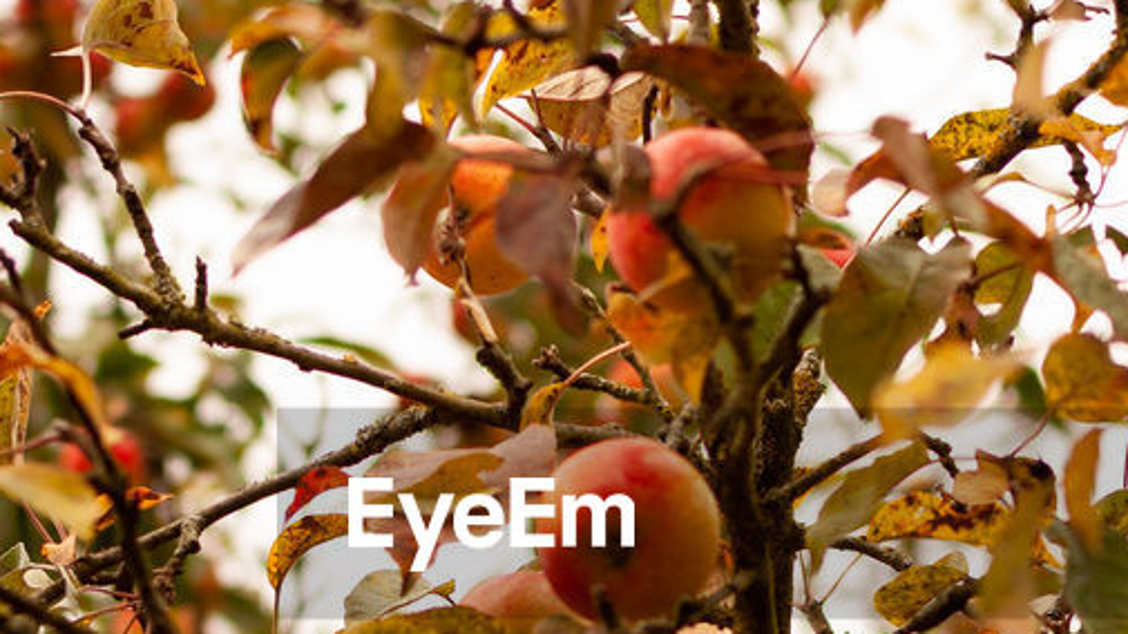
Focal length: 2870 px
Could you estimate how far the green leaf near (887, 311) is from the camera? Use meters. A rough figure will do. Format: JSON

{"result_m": 0.92}

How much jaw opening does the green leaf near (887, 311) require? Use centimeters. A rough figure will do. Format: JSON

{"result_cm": 3}

